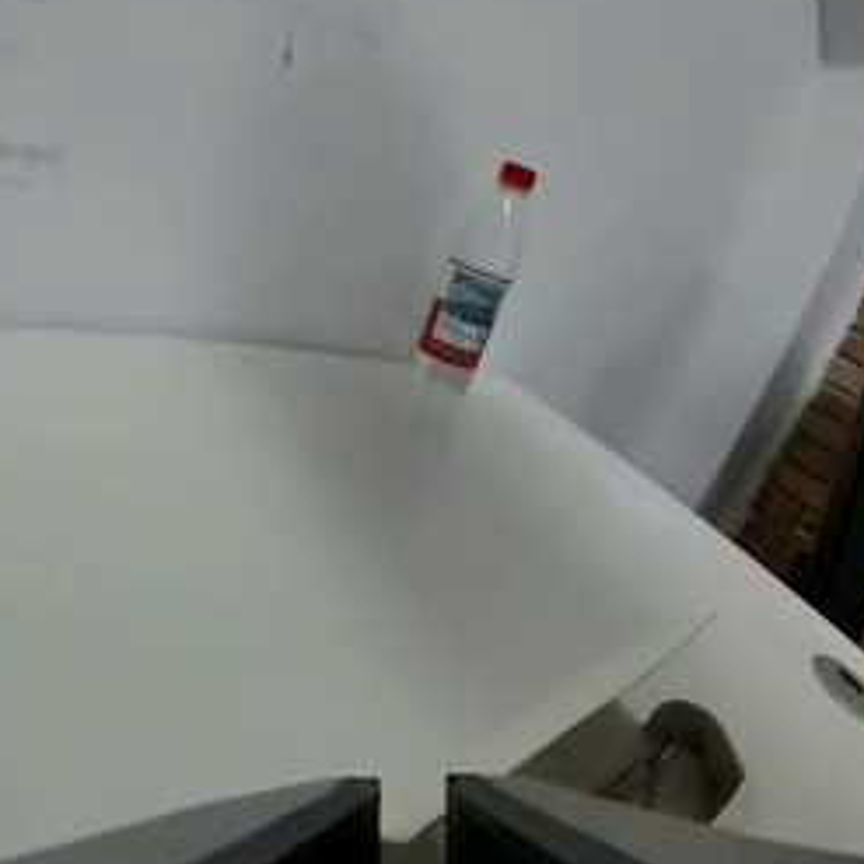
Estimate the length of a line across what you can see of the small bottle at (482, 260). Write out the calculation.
True size ≈ 21.1 cm
Endpoints: (438, 377), (519, 165)
Apparent size = √((519 - 438)² + (377 - 165)²) = 227 px
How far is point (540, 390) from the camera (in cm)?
74.5
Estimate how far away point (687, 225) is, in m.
0.71
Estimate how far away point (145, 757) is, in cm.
14.7
